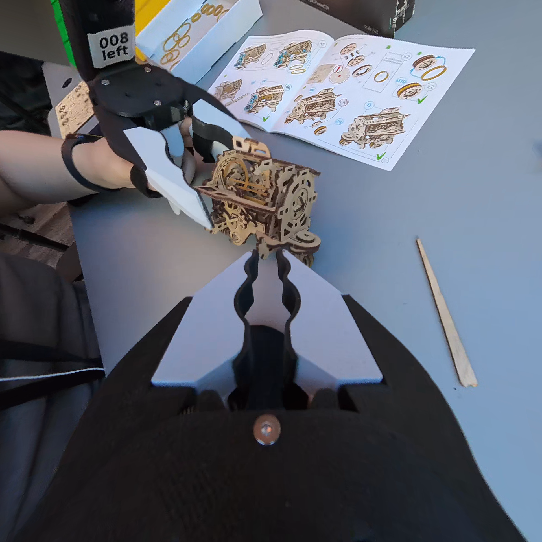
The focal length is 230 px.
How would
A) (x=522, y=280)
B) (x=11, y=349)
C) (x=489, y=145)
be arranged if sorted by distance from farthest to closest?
(x=11, y=349) → (x=489, y=145) → (x=522, y=280)

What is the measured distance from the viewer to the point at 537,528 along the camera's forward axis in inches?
4.75

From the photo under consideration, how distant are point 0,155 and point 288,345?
0.454 metres

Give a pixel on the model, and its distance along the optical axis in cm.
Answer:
(264, 199), 16.0 cm

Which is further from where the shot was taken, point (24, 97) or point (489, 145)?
point (24, 97)

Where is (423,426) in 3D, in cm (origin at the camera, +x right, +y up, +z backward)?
(3.6, -3.7, -5.4)

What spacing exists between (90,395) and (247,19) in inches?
21.68

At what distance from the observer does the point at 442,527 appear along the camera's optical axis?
0.038 metres

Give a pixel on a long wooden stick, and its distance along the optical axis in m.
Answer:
(445, 314), 0.162 m

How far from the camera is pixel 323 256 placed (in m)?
0.207

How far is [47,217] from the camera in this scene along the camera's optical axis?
1.878 m

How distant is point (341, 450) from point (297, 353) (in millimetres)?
28

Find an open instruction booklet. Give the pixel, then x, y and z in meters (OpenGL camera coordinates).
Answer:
(337, 96), at (0.073, 0.190, -0.248)

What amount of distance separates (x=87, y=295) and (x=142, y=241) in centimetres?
10.6

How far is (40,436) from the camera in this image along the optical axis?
207 mm

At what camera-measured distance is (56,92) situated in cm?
59.8

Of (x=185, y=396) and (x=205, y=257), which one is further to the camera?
(x=205, y=257)

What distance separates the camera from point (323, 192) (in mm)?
226

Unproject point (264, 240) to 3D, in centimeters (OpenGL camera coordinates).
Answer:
(-0.5, 2.2, -16.2)

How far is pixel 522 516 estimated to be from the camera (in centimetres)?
12.4
